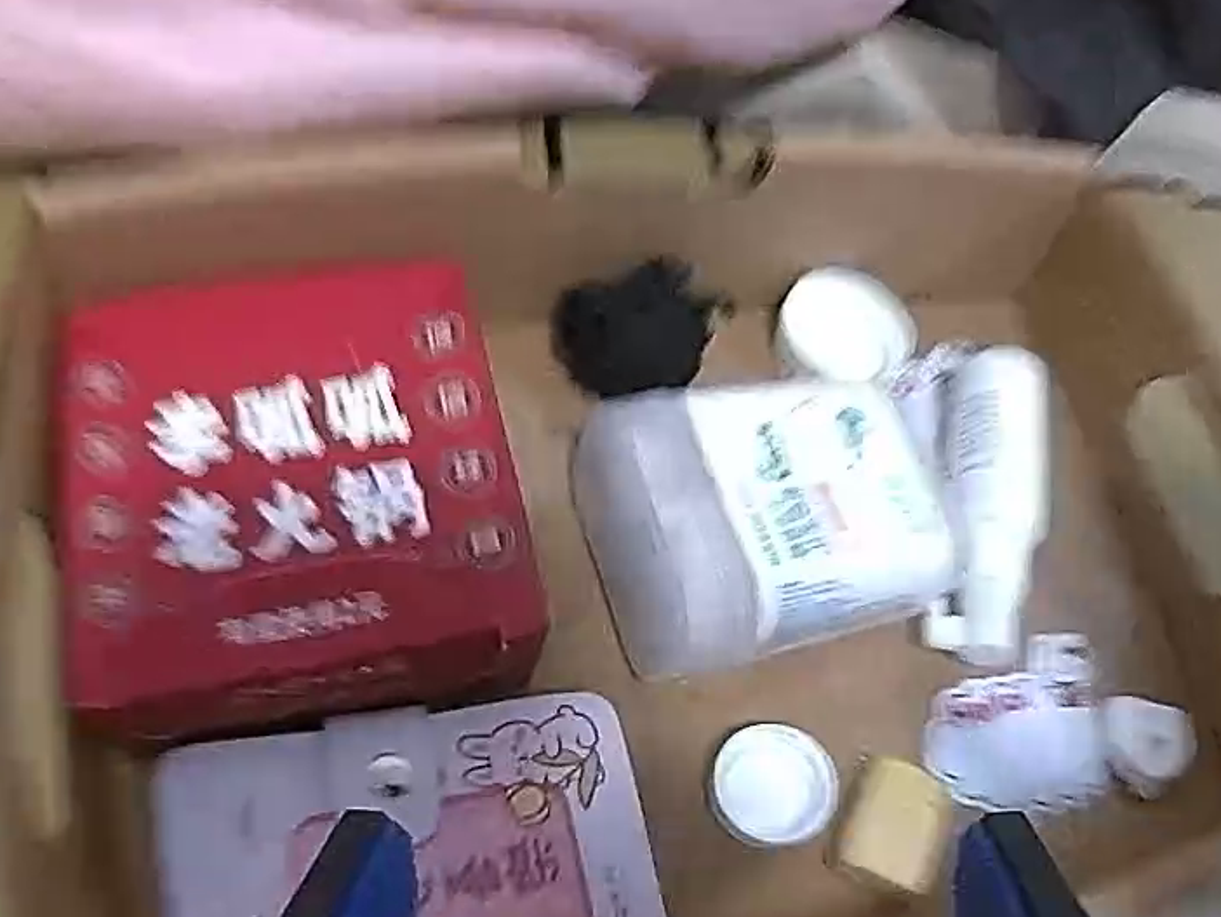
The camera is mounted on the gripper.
Does a 7 inches opening suffice to grasp the translucent white container at 769,519 across its width? True or false?
Answer:
True.
distance the red carton at 296,526 and the white lid at 769,785
Spell it out.
Answer:
Five inches.
Tell me the distance from the camera to the red carton at 296,526. Spell it out.
Answer:
Nine inches.
